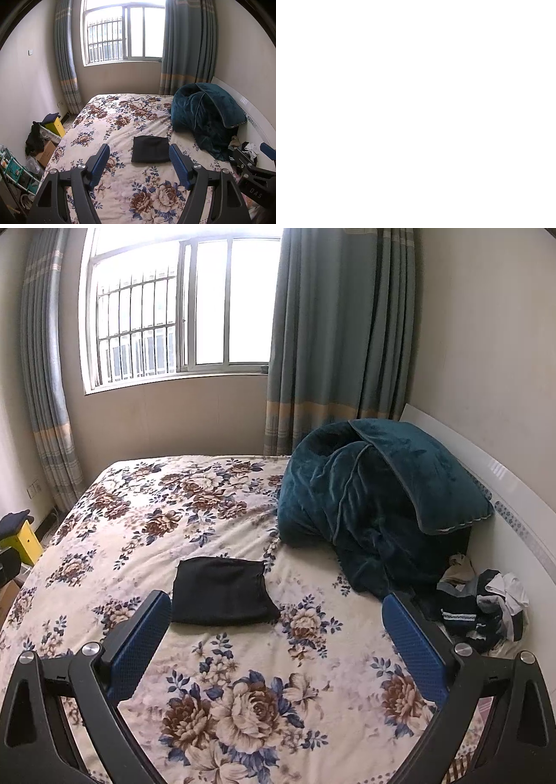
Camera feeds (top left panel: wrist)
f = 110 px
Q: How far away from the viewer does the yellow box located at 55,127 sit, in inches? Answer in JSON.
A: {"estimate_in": 47.6}
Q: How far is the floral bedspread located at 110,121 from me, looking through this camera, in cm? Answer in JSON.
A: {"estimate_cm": 104.8}
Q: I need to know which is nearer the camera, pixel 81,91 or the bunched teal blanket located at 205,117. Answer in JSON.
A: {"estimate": "bunched teal blanket located at 205,117"}
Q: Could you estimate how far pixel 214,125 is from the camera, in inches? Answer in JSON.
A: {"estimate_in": 30.0}
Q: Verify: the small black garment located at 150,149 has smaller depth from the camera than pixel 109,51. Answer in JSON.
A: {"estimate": true}
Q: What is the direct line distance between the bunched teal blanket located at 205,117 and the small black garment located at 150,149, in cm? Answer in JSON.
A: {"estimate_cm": 57.2}
